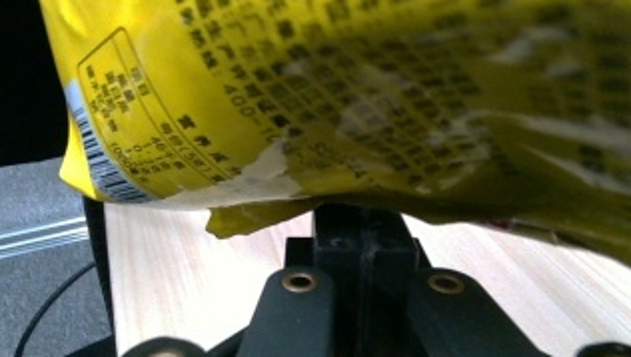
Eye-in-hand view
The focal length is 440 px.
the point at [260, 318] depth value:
6.3 cm
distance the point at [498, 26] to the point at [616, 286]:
21.4 cm
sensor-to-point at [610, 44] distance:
4.7 cm
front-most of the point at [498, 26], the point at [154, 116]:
the point at [498, 26]
